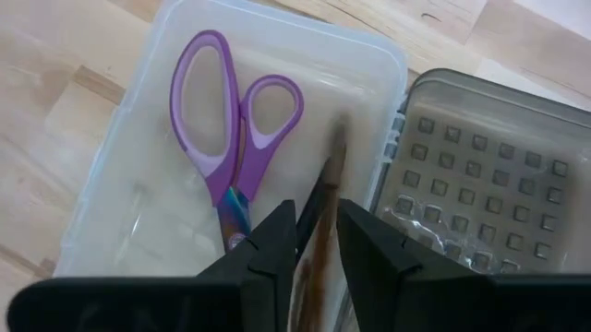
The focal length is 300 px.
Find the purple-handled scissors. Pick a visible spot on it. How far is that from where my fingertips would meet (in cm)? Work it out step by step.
Where the fingertips would meet: pixel (321, 216), depth: about 10.9 cm
Purple-handled scissors: pixel (233, 190), depth: about 16.8 cm
Ahead = object depth - fingertip depth = 16.8 - 10.9 = 5.9 cm
Right of the fingertips: about -4.3 cm
Down from the fingertips: about -0.5 cm
Total distance = sqrt(ahead^2 + right^2 + down^2) = sqrt(5.9^2 + (-4.3)^2 + (-0.5)^2) = 7.3 cm
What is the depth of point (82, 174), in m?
0.181
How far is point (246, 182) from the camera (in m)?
0.170
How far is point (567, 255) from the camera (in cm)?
17.3
